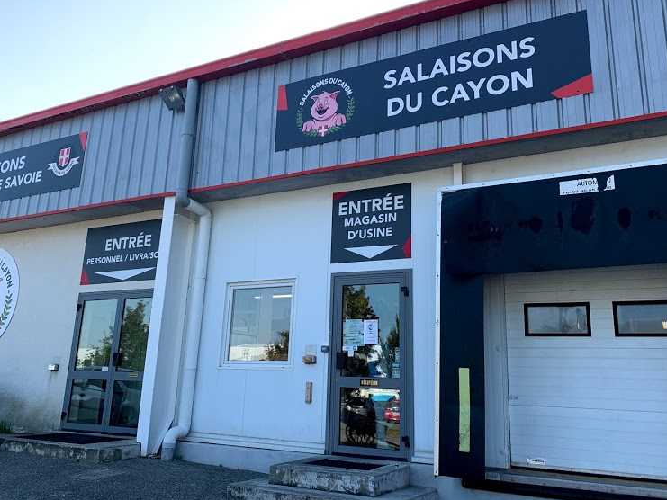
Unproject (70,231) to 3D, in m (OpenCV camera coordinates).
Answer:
(-4.59, -0.32, 10.13)

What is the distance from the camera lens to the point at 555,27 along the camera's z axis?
629cm

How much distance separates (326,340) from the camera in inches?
289

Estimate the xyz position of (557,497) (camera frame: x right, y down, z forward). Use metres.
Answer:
(2.05, 2.26, 5.45)

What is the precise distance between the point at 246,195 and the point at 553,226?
4296mm

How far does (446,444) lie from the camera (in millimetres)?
5785

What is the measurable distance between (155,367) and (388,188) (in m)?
3.92

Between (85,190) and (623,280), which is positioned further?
(85,190)

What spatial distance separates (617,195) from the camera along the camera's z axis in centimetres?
569

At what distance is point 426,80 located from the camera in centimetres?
689

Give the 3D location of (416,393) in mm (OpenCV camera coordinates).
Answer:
(933, 1618, 6670)

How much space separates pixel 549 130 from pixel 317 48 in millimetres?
3334

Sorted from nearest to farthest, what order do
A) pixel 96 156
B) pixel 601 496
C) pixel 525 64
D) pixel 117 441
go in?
pixel 601 496
pixel 525 64
pixel 117 441
pixel 96 156

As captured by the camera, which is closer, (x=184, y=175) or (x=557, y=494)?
(x=557, y=494)

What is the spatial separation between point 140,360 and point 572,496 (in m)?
6.18

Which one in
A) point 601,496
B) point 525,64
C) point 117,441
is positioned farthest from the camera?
point 117,441

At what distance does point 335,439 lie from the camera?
7007 mm

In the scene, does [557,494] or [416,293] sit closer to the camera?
[557,494]

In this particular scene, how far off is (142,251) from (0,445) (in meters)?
3.29

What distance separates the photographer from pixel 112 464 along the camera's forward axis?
7.11 m

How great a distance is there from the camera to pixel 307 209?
7929 mm

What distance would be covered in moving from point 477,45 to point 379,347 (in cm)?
370

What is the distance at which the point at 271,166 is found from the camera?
766 centimetres
